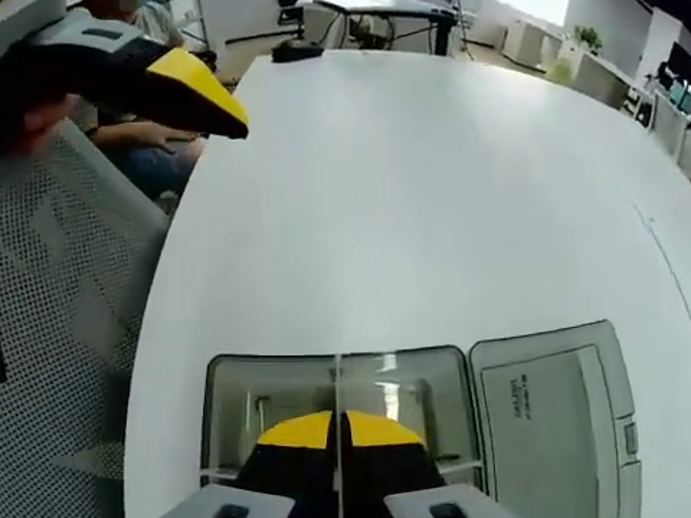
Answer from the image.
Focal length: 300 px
Query: What distance is the spot at 439,182 from the camera at? (Unit: cm)
Result: About 26.8cm.
Query: How far does the spot at 477,76 lie from the point of view of this shot? (Unit: cm)
Result: Around 48.3cm.
Query: How far from the camera would you say the spot at 534,255 is? (Unit: cm)
Result: Somewhere near 22.1cm.
Query: Can you tell how far the spot at 458,95 is from the camera? (Unit: cm)
Result: 40.5cm.
Query: Kindly provide the distance between the spot at 458,95 and the spot at 310,140. (Unit: cm)
Result: Looks like 27.1cm.
Query: Where along the depth axis is the spot at 310,140, counting from the camera? (Unit: cm)
Result: Looks like 30.6cm.
Query: Out of the spot at 268,33 and the spot at 503,186, which one is the farther away?
Result: The spot at 268,33 is the farther one.
